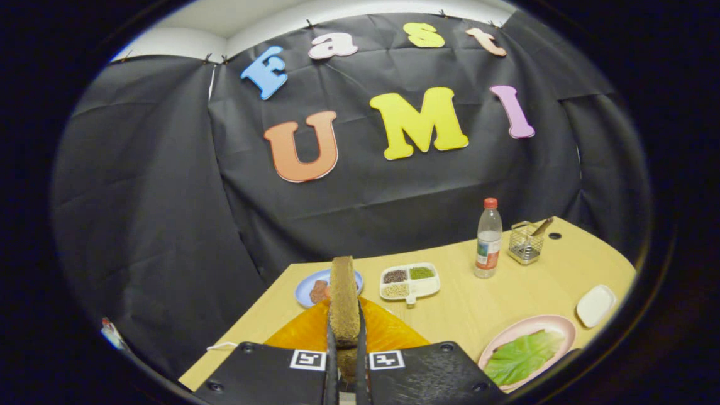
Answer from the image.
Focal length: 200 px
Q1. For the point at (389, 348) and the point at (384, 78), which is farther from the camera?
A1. the point at (384, 78)

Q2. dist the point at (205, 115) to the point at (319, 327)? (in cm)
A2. 105.9 cm

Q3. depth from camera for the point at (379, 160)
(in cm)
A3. 77.0 cm

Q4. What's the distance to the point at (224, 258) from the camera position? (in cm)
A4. 67.0 cm

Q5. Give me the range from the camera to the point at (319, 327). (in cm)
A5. 8.8 cm

